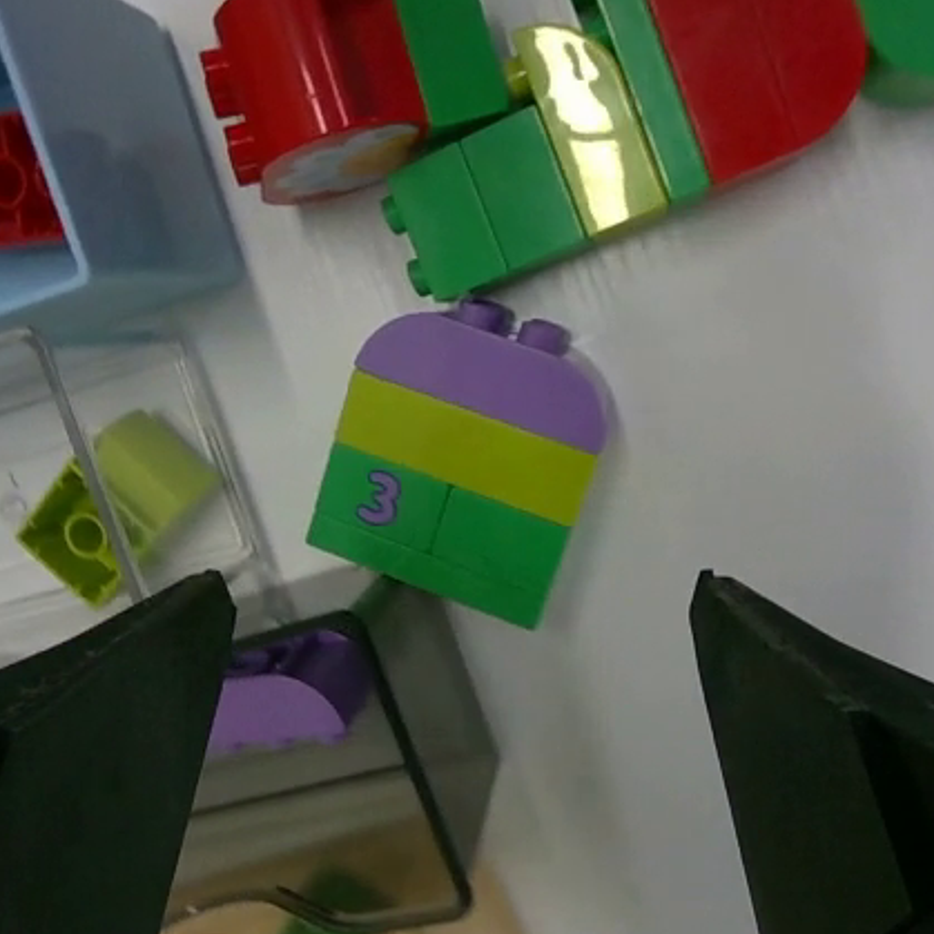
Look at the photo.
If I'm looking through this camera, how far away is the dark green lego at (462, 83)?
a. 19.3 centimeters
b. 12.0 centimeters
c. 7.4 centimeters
a
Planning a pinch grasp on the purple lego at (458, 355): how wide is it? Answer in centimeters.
2.6 centimeters
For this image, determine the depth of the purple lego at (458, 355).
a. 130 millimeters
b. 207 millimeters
b
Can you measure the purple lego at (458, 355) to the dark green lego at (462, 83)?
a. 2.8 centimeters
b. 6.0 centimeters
b
